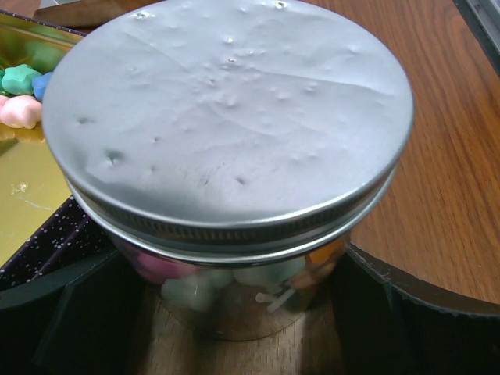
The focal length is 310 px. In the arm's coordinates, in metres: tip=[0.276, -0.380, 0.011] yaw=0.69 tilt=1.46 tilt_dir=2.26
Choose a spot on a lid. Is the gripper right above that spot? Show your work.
Lid: pixel (221, 123)
Going straight down, the gripper lands at: (238, 240)
Gap right in the picture ≈ 0.003 m
Gap up in the picture ≈ -0.018 m, after correcting for the viewing angle (in raw pixels, the point is above the landing spot)
Picture right, in the arm's axes = (cos(yaw), sin(yaw)) = (cos(0.69), sin(0.69)) = (0.771, 0.637)
Picture up, in the arm's axes = (-sin(yaw), cos(yaw)) = (-0.637, 0.771)
Move = gap right × picture right + gap up × picture up = 0.003 × (0.771, 0.637) + (-0.018) × (-0.637, 0.771) = (0.014, -0.012) m
Goal = tip + move = (0.276, -0.380) + (0.014, -0.012) = (0.290, -0.392) m
Distance to move = √(0.014² + (-0.012)²) = 0.018 m
Lined up (within 0.02 m)? 0.018 < 0.02, so yes
